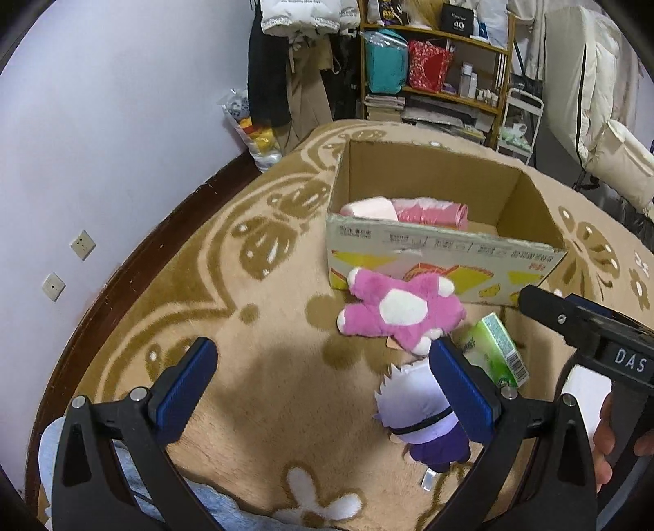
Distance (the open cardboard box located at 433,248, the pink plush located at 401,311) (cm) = 6.1
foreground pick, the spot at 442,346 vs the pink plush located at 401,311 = spot at 442,346
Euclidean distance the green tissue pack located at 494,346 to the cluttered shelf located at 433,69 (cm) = 118.8
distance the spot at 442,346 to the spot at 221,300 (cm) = 26.0
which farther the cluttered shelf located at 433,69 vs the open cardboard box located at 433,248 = cluttered shelf
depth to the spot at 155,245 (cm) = 93.2
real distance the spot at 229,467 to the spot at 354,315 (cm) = 18.8
